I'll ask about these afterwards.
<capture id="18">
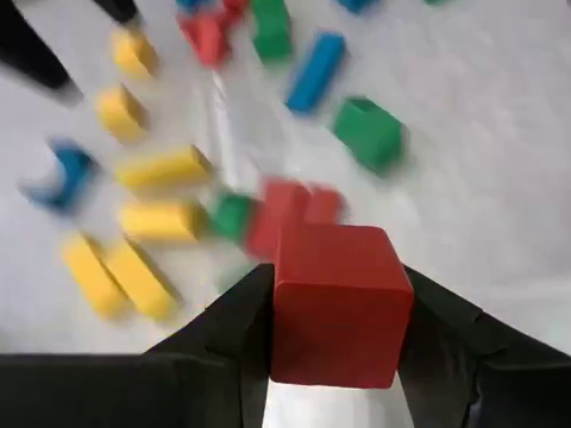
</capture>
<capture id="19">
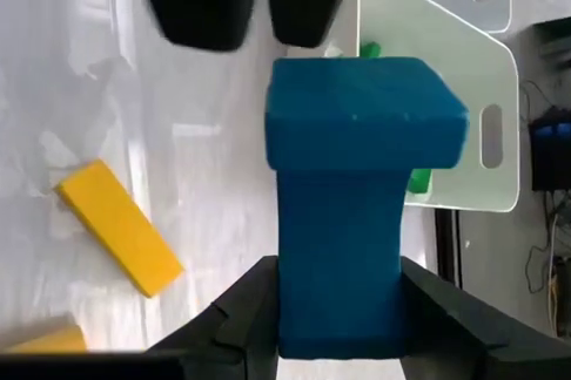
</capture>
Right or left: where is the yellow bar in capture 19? left
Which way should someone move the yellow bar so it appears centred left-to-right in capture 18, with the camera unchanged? right
